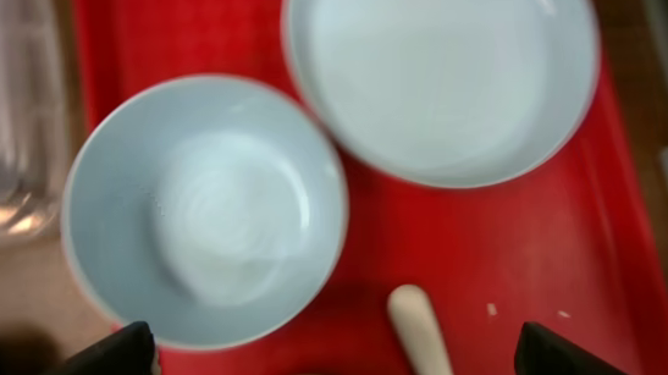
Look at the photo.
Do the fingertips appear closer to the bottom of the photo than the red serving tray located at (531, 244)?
Yes.
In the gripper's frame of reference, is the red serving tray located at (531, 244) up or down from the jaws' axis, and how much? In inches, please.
The up/down offset of the red serving tray located at (531, 244) from the tool axis, in the gripper's frame, is 2.1 inches down.
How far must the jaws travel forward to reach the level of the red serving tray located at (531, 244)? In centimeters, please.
Projected onto the approach axis, the distance from the fingertips to the red serving tray located at (531, 244) comes to 13.1 centimeters.
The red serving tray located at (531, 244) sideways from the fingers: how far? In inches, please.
The side offset from the fingertips to the red serving tray located at (531, 244) works out to 4.6 inches to the right.
